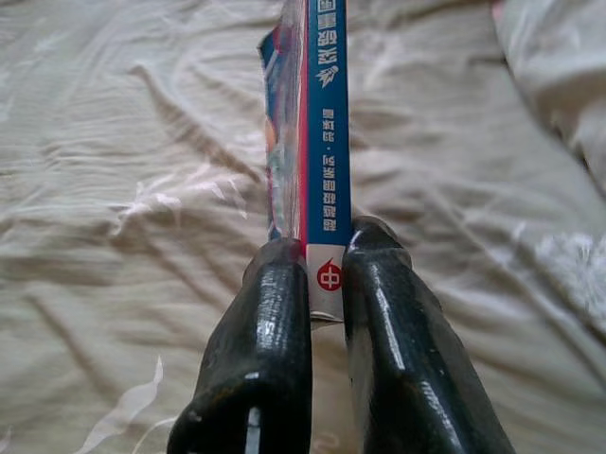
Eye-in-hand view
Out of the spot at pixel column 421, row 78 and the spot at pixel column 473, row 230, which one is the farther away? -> The spot at pixel column 421, row 78
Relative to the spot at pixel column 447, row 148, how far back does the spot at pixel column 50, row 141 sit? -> 107 mm
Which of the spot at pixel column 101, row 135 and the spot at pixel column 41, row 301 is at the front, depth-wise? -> The spot at pixel column 41, row 301
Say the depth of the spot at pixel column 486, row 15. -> 443 mm
